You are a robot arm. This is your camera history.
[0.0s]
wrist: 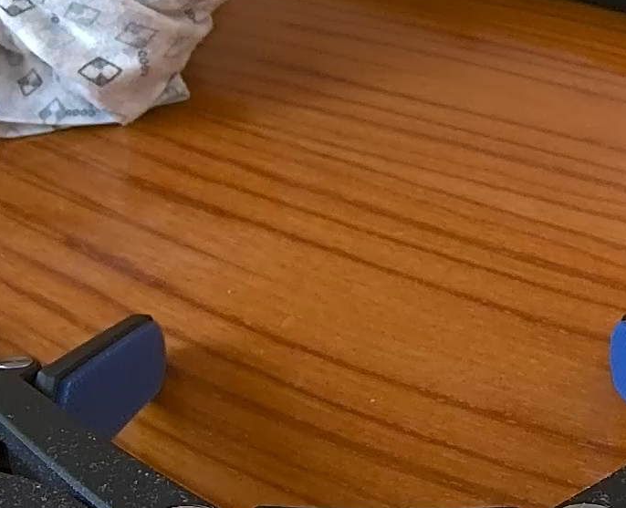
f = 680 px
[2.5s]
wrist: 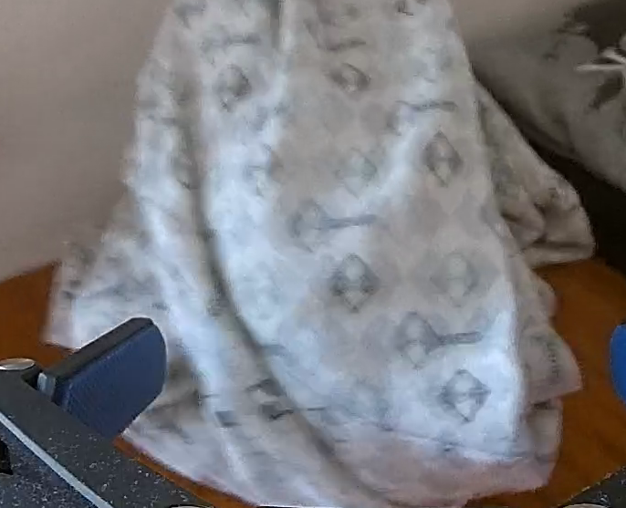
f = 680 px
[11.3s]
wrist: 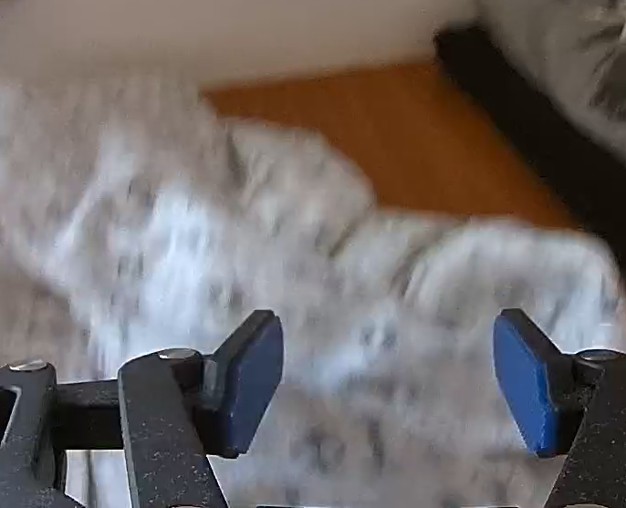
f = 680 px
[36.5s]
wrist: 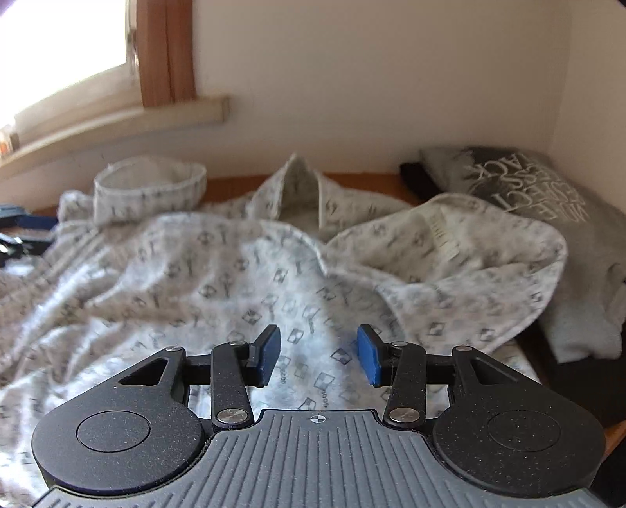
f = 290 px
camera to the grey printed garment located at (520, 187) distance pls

roughly 29.1 cm

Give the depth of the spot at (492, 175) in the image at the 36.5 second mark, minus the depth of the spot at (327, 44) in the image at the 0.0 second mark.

5.2 cm

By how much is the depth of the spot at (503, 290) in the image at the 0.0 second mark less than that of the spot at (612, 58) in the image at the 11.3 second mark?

14.2 cm

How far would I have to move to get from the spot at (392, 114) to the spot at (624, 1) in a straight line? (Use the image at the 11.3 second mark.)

roughly 15.3 cm

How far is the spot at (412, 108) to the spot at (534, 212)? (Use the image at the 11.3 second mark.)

roughly 10.8 cm

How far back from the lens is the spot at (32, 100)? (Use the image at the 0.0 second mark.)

roughly 24.4 cm

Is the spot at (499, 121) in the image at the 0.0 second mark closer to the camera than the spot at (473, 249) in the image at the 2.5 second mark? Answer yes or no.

no

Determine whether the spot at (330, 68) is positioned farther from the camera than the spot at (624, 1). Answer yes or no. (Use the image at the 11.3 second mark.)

yes

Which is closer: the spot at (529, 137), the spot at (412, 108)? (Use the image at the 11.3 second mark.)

the spot at (529, 137)

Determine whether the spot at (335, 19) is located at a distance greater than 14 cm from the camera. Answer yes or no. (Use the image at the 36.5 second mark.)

yes

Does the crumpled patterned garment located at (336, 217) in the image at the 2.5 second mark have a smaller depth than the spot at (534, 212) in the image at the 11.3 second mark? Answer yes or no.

yes

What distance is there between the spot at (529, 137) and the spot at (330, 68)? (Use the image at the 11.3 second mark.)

roughly 14.2 cm

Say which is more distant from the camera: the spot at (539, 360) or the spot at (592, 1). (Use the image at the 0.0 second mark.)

the spot at (592, 1)

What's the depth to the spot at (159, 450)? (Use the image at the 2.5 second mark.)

roughly 22.4 cm

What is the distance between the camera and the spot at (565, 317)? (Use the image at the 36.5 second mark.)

roughly 15.5 cm

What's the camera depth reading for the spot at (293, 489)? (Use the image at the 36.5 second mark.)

roughly 4.1 cm

